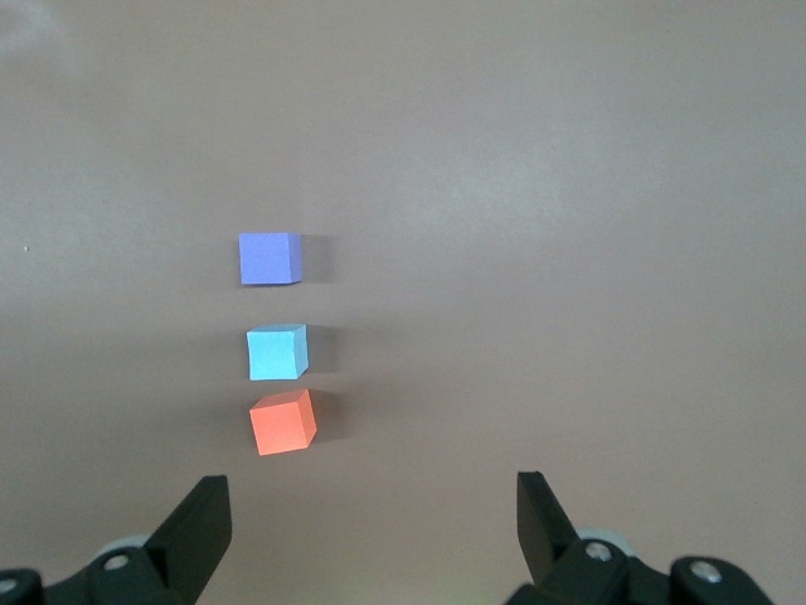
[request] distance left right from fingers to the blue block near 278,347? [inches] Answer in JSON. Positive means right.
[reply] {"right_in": -5.4}
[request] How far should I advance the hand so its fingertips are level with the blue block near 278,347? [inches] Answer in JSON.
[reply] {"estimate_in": 16.6}
